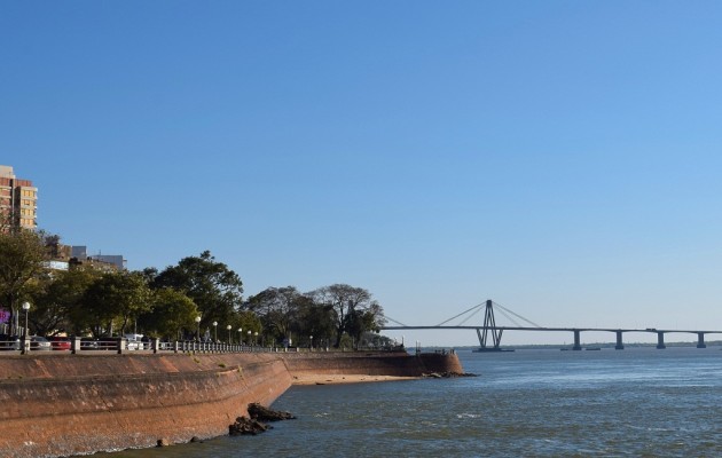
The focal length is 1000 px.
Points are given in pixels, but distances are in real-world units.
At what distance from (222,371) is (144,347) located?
35.2ft

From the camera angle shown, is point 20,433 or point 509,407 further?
point 509,407

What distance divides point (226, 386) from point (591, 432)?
2070 cm

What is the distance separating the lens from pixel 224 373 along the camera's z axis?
52.3m

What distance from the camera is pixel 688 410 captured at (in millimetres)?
72250

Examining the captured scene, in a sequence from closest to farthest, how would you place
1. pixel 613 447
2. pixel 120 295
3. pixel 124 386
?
pixel 124 386, pixel 613 447, pixel 120 295

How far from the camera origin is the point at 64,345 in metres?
47.5

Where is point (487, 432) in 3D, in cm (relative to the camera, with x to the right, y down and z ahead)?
(706, 1134, 5566)

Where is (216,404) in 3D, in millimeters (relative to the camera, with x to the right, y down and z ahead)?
(-7027, 8527, 48406)

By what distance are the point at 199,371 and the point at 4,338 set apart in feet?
32.1

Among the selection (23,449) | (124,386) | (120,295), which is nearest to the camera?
(23,449)

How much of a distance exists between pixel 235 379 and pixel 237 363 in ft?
33.0

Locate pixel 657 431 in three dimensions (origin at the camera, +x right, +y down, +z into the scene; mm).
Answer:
(16909, 11545, 57000)

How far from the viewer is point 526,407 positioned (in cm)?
7575

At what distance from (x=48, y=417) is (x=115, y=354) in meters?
8.68

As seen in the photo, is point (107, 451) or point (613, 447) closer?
point (107, 451)

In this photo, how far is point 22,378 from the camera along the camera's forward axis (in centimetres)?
3641

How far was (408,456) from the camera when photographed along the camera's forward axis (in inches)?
1740

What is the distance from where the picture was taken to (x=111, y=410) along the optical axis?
39531mm

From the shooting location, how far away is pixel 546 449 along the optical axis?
47.9m

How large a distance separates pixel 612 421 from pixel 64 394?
123ft

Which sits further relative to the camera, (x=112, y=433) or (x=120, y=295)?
(x=120, y=295)

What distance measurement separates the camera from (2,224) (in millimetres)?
72312
